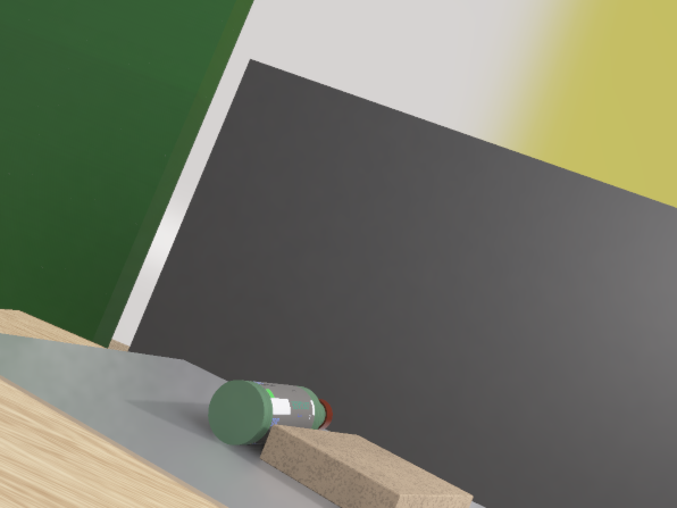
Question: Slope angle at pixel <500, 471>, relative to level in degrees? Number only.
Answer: 90

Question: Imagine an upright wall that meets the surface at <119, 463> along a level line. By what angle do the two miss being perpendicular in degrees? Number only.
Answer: 0

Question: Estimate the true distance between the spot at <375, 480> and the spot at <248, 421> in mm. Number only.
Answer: 116

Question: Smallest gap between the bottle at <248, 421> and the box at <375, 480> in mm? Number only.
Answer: 6

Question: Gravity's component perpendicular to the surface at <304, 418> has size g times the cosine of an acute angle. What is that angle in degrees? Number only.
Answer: 77

